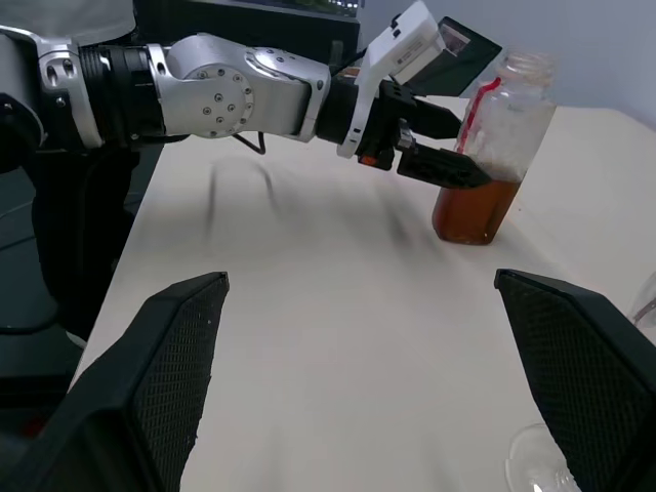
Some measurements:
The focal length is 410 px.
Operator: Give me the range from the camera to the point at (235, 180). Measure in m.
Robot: 0.418
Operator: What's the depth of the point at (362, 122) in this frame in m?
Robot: 0.307
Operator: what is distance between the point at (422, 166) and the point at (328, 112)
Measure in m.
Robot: 0.085
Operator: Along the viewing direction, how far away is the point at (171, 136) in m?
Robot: 0.305
